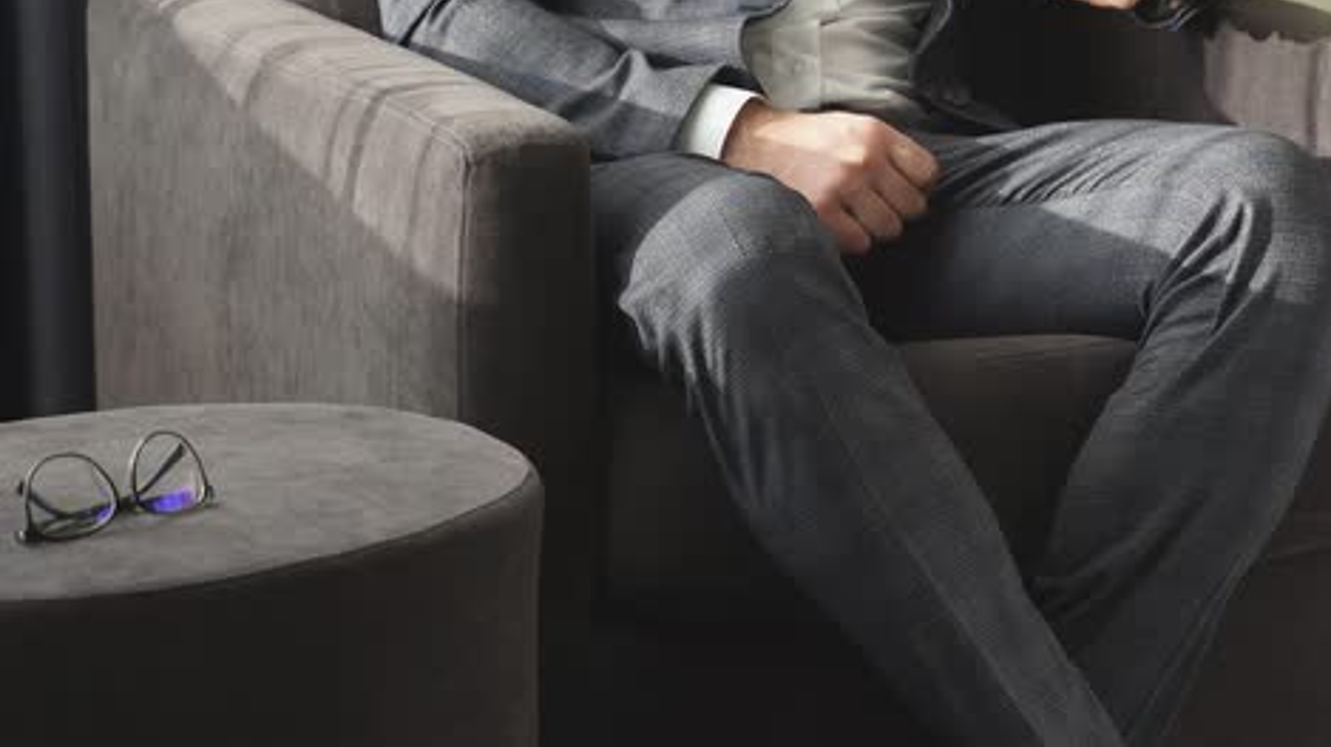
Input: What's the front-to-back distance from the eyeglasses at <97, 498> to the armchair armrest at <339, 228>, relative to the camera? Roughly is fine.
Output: 0.3 meters
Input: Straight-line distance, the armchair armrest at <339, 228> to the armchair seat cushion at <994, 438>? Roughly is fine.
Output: 0.5 meters
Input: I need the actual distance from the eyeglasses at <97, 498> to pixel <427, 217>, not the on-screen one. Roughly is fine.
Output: 0.3 meters
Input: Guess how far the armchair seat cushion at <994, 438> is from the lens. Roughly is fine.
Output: 2.5 meters
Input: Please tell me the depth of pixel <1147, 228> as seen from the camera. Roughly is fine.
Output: 2.6 meters
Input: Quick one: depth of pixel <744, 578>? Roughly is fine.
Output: 2.4 meters
